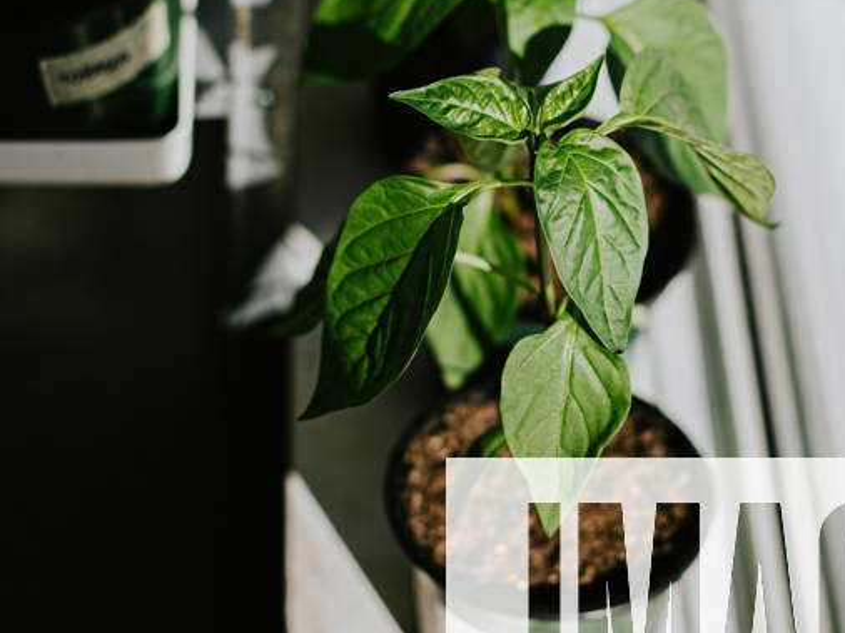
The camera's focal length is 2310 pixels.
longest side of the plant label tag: 0.05 m
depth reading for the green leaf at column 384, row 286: 0.72 m
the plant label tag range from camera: 0.81 m
